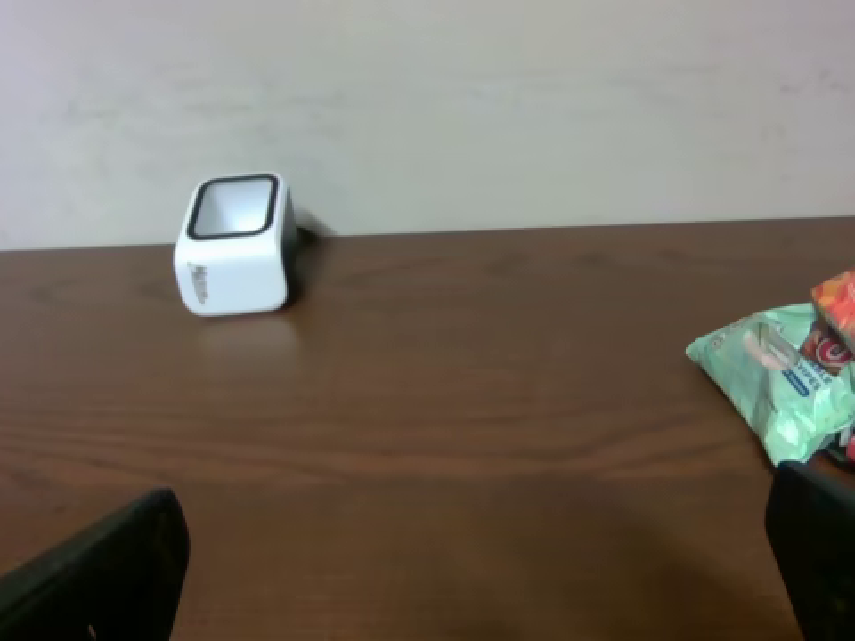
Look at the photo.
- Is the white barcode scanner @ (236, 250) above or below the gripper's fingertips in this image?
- Above.
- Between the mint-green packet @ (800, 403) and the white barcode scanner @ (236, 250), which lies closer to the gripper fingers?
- The mint-green packet.
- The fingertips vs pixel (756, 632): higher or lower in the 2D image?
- Higher.
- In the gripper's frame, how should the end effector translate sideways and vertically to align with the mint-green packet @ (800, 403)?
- 17.7 cm right, then 9.5 cm down.
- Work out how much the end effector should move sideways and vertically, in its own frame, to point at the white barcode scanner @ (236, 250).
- 18.5 cm left, then 7.2 cm down.
